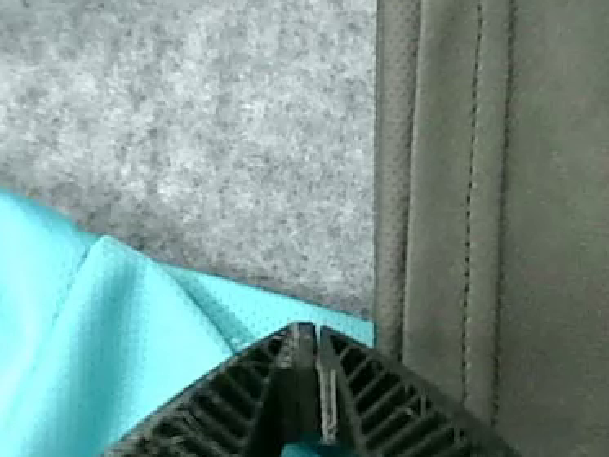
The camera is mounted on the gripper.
the surface at column 146, row 69 depth (from camera) = 5.6 inches.
the surface at column 453, row 227 to the surface at column 578, row 410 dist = 1.5 inches.
estimated depth of the surface at column 229, row 335 = 5.1 inches.
